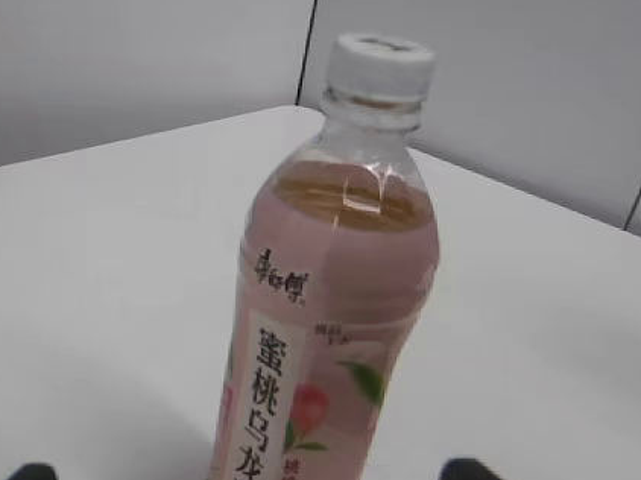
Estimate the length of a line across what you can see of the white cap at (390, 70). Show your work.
Physical span ≈ 2.8 cm
Opposite edges: (330, 60), (431, 77)
Span in the image = sqrt((431 - 330)^2 + (77 - 60)^2) = 102 px
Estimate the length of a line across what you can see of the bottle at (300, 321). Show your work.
Physical span ≈ 5.3 cm
Opposite edges: (237, 304), (399, 349)
Span in the image = sqrt((399 - 237)^2 + (349 - 304)^2) = 168 px
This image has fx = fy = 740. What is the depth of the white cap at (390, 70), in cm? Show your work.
Depth = focal length * physical span / span in the image = 740 * 2.8 / 102 = 20.3 cm
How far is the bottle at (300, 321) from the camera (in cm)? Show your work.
Depth = focal length * physical span / span in the image = 740 * 5.3 / 168 = 23.3 cm
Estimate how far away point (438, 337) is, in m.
0.47
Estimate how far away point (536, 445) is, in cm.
38.5
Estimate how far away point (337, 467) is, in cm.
25.3
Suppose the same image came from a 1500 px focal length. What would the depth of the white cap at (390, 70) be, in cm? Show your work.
Depth = focal length * physical span / span in the image = 1500 * 2.8 / 102 = 41.2 cm
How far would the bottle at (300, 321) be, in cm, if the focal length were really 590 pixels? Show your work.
Depth = focal length * physical span / span in the image = 590 * 5.3 / 168 = 18.6 cm
